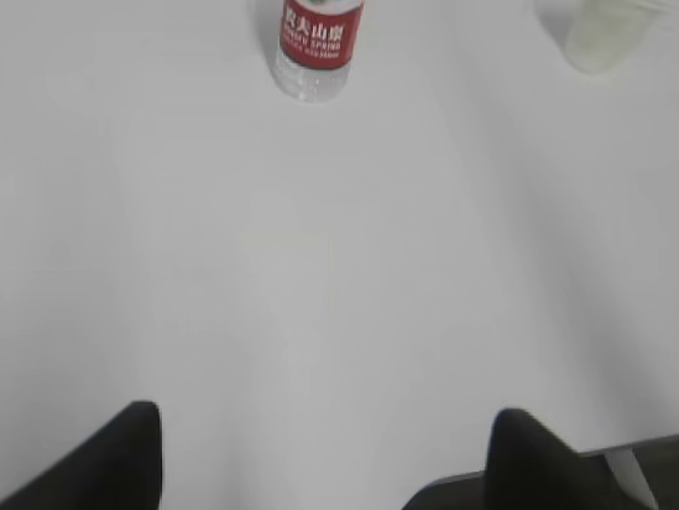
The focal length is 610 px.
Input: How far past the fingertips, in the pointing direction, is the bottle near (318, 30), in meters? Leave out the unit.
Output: 0.385
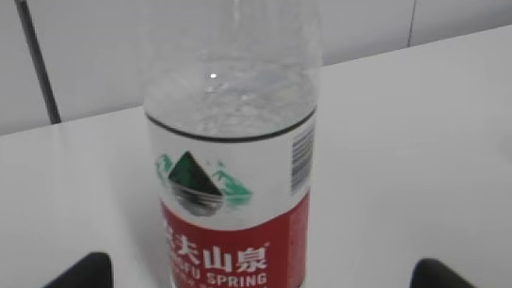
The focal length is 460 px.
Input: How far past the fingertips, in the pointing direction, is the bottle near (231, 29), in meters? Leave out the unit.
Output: 0.345
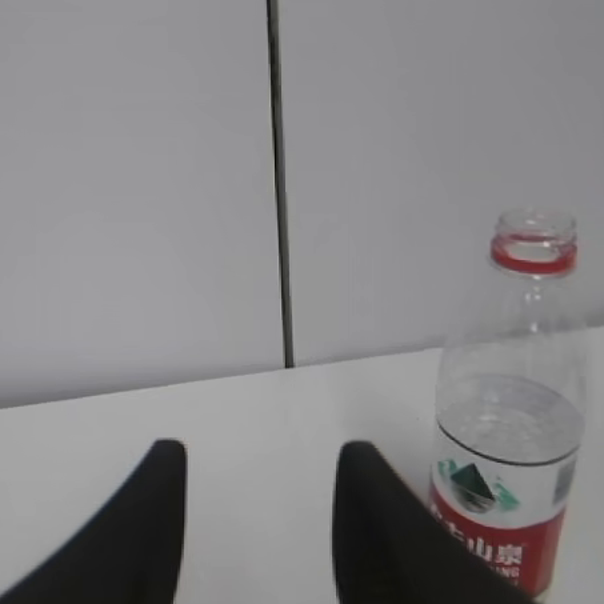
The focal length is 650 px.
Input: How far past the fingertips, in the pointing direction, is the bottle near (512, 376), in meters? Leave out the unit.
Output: 0.138
